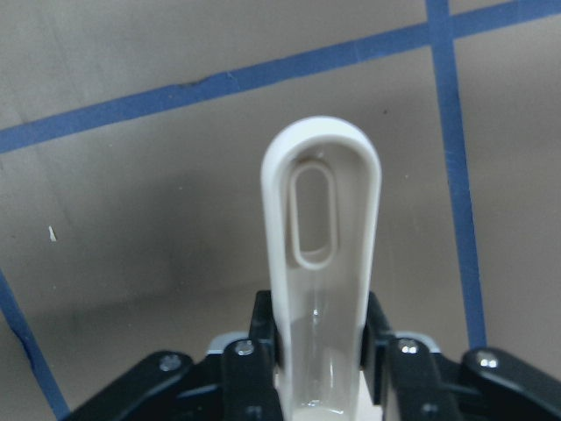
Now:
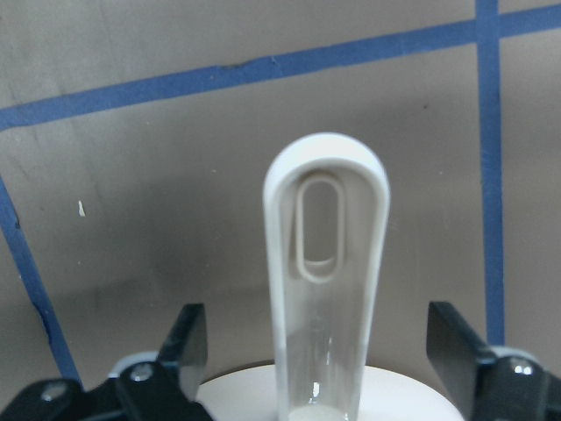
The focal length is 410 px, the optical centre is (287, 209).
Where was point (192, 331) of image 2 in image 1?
on the gripper
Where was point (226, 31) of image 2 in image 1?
[180, 49]
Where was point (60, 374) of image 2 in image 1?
[45, 399]
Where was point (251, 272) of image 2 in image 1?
[225, 286]
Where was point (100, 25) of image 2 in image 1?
[55, 52]
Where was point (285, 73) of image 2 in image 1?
[242, 87]
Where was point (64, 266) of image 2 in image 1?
[40, 291]
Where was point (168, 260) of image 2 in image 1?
[142, 280]
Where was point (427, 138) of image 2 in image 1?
[389, 142]
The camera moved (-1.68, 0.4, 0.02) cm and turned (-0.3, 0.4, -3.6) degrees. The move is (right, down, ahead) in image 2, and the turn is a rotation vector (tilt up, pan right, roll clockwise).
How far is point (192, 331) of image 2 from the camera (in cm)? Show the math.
Match in image 1: it moves with the camera, so can't triangulate
Estimated depth ≈ 12.3 cm
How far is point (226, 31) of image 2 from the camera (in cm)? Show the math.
Match in image 1: (180, 49)
Lens distortion: small
Corrected for the turn = (180, 49) rotated by (0.3, -0.4, 3.6) degrees = (187, 40)
Shift in x = 187 − 226 = -39 px
Pixels from centre = 187 − 287 = -100 px
Depth = (focal length × move right − pixels from centre × move ahead) / shift = (410 × (-1.68) − (-100) × 0.02) / (-39) = (-688.8 − (-2)) / (-39) = -686.8 / (-39) = 17.6 cm
